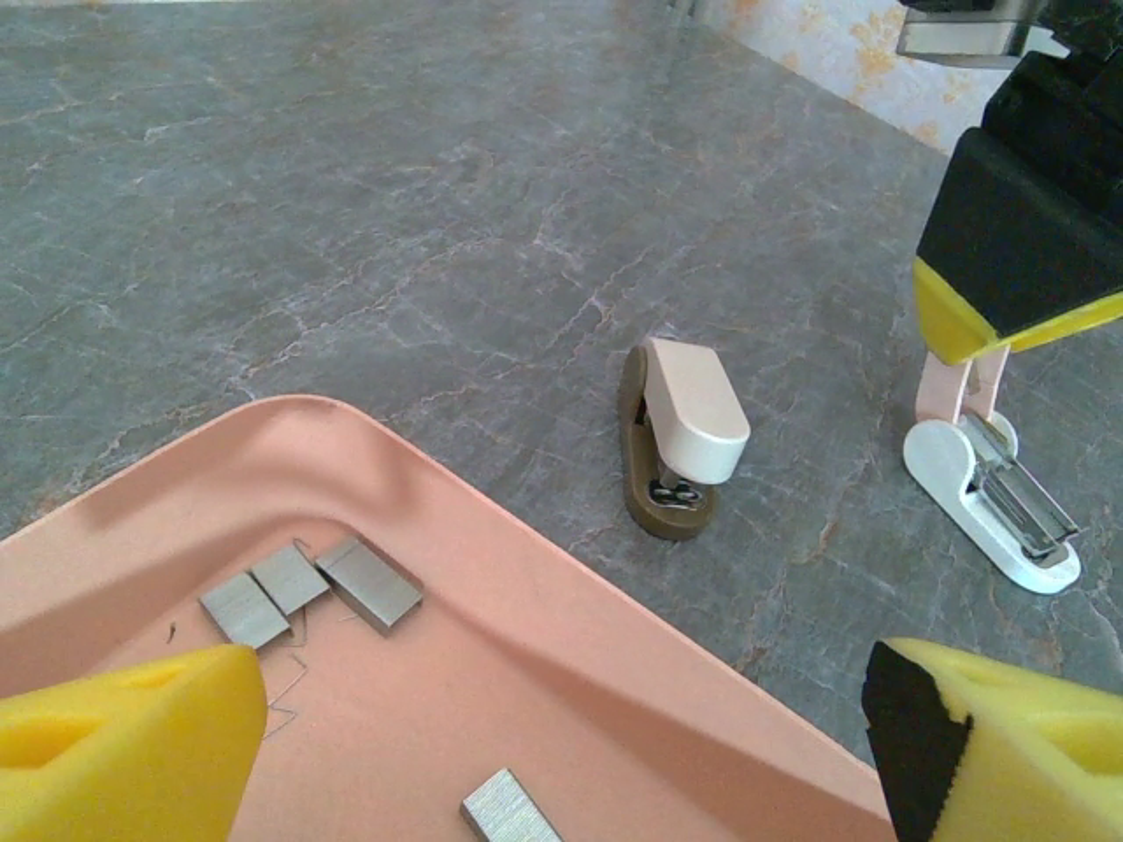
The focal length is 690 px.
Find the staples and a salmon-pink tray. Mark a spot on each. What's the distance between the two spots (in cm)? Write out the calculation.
Staples: pixel (369, 581), depth ≈ 17.3 cm
Salmon-pink tray: pixel (579, 667), depth ≈ 15.8 cm
Difference across the image ≈ 5.5 cm
Depth difference = 17.3 - 15.8 = 1.5 cm
Straight-line distance = sqrt(difference across the image^2 + depth difference^2) = sqrt(5.5^2 + 1.5^2) = 5.7 cm
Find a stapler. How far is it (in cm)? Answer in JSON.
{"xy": [992, 488], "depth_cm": 23.4}
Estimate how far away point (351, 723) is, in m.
0.155
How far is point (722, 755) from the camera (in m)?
0.144
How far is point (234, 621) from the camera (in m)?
0.161
